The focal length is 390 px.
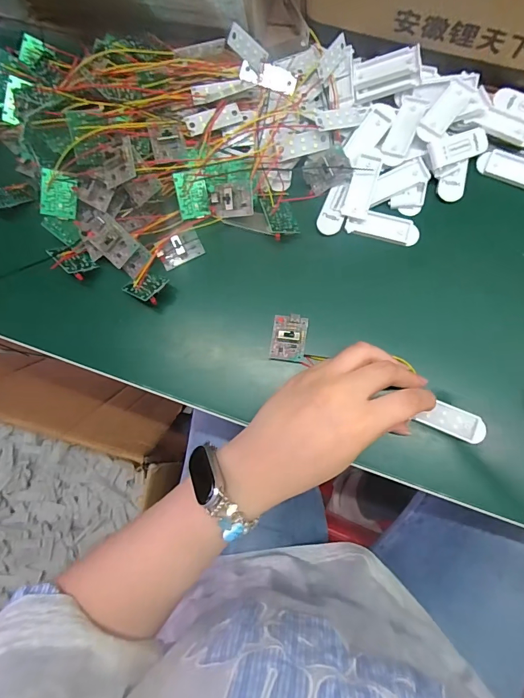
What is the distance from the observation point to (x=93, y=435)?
1.740 feet

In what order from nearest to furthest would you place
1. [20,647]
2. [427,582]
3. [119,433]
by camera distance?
[20,647]
[427,582]
[119,433]

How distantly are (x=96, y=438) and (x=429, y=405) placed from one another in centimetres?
43.5

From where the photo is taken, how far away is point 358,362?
26.7 cm

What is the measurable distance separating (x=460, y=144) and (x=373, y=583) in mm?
422

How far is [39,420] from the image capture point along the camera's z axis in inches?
20.93

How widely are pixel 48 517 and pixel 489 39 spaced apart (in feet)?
3.445

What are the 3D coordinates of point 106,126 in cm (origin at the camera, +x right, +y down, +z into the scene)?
(-11.7, -16.8, 29.6)

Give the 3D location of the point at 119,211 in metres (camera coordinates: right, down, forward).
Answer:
(-0.115, -0.111, 0.317)

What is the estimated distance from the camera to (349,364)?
0.266 m

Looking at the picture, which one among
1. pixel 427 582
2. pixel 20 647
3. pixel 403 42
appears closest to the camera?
pixel 20 647

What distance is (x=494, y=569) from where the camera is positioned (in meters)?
0.385

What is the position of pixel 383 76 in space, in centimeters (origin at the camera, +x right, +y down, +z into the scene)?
(9.8, -22.0, 31.8)

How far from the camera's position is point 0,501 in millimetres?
852

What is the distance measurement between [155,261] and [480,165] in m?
0.276

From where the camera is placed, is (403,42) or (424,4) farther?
(403,42)

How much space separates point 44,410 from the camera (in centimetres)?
56.0

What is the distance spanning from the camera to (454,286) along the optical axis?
0.313m

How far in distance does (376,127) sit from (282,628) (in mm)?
370

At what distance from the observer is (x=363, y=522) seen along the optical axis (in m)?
0.679

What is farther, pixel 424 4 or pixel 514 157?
pixel 514 157

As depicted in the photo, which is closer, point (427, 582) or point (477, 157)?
point (477, 157)

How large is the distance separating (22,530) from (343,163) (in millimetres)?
959
